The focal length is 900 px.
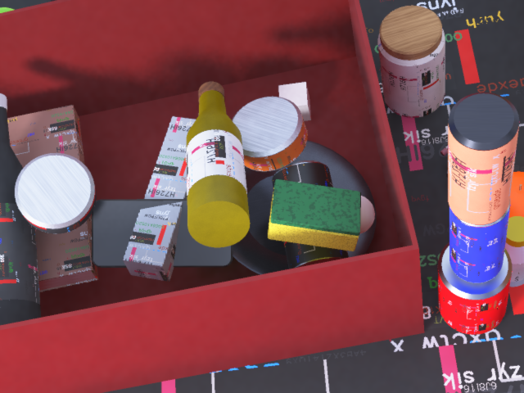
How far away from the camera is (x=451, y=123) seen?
69.4 cm

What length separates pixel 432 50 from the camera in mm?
1038

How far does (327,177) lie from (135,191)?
0.944 ft

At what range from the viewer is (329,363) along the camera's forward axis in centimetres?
101.1

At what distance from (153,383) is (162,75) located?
0.403m

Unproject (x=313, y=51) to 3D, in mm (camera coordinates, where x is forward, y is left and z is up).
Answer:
(1184, -68, 190)

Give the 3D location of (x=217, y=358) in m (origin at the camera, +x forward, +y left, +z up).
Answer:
(0.994, 0.049, -0.178)

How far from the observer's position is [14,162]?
3.364 ft

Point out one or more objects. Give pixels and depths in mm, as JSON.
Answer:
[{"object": "sponge", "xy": [315, 215], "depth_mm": 896}, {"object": "box", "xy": [164, 219], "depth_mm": 994}]

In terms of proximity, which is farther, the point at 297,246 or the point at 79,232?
the point at 79,232

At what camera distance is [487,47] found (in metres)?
1.178

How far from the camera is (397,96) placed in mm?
1109

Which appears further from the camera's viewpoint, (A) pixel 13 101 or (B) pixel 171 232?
(A) pixel 13 101

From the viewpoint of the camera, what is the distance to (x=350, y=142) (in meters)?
1.141

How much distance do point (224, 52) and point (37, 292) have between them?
0.394 meters

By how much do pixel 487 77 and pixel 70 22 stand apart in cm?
52.5

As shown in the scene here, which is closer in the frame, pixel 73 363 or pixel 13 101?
pixel 73 363

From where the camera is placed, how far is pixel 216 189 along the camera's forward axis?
33.98 inches
